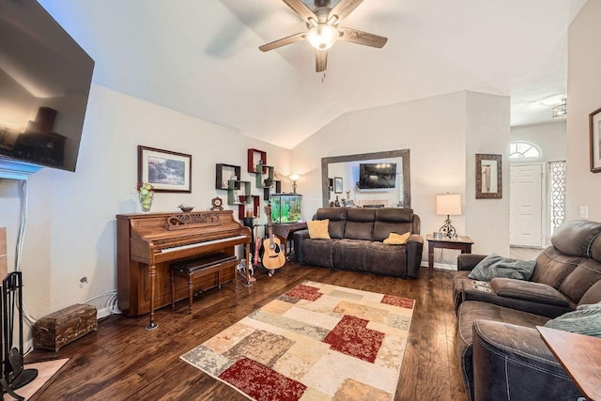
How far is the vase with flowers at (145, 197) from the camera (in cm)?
258.6
